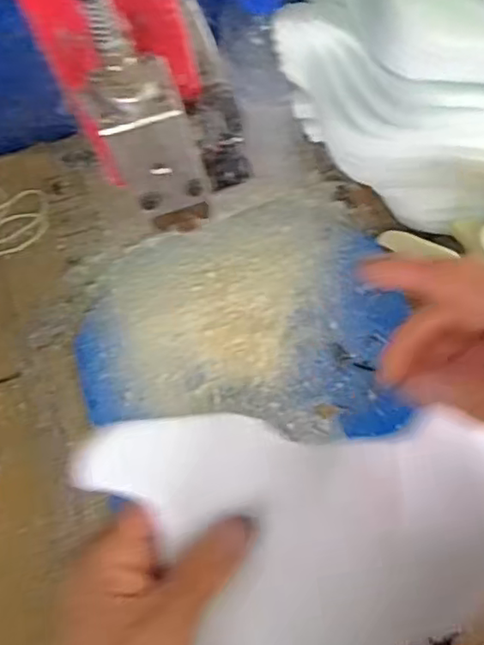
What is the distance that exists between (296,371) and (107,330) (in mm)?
176

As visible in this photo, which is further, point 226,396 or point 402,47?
point 226,396

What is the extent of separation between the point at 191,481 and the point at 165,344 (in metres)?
0.292

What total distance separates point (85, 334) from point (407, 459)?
349mm

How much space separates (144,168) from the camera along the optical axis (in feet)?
0.983

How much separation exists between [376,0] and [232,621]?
0.423 metres

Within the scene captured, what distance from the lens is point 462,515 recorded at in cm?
33.9

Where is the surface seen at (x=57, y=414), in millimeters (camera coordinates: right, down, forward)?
(-151, 80, 557)

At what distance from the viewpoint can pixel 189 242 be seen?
618 mm

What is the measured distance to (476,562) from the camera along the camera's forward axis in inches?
13.16

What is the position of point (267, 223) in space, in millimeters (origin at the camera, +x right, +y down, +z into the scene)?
(30, -95, 618)

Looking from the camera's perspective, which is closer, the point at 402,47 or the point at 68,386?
the point at 402,47

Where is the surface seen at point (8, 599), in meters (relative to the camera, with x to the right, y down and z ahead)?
(-0.175, 0.215, 0.505)

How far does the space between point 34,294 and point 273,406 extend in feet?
0.825

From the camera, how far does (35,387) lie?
57.2 centimetres

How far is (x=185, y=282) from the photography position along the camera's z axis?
1.957 feet

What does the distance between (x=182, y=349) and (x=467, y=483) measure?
0.297 m

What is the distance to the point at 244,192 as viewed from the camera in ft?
2.116

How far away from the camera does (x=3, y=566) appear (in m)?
0.509

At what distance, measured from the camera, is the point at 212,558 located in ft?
0.962
